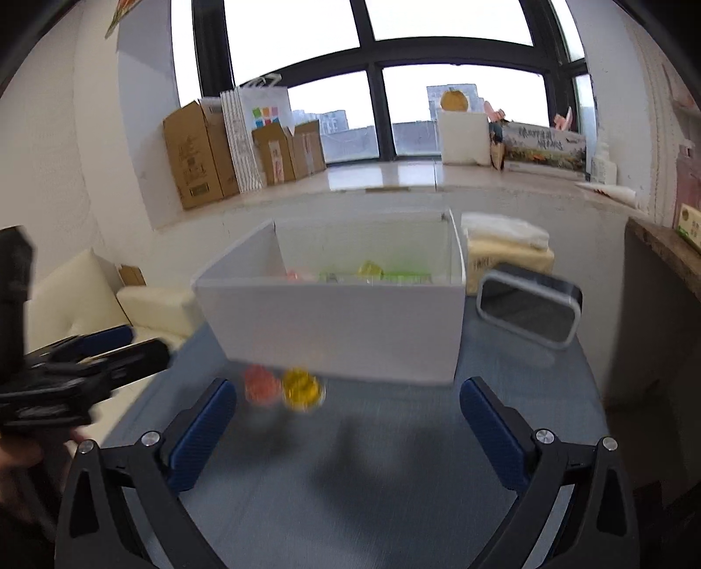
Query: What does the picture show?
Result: A gripper's two blue-padded fingers frame a table by a window, with an open white box and some small items on it, and another gripper at the left.
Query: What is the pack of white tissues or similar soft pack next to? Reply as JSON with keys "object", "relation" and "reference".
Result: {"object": "soft white and yellow pack", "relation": "next to", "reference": "open white box"}
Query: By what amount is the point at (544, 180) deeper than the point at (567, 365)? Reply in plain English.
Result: Around 27.0 centimeters, I think.
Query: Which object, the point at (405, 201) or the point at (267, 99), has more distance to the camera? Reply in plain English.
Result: the point at (267, 99)
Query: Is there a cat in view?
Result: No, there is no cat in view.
